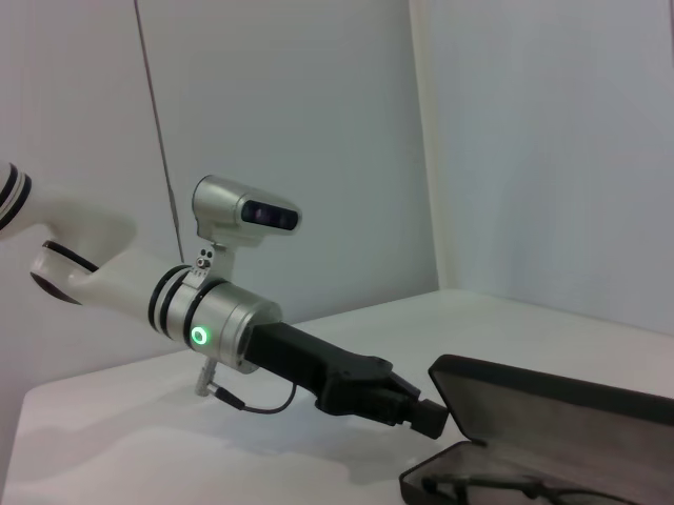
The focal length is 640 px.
shallower of the case near 549,395 and point 119,347 ... The case near 549,395
lens-to-point 620,366 distance ... 58 cm
point 441,185 observed depth ... 92 cm
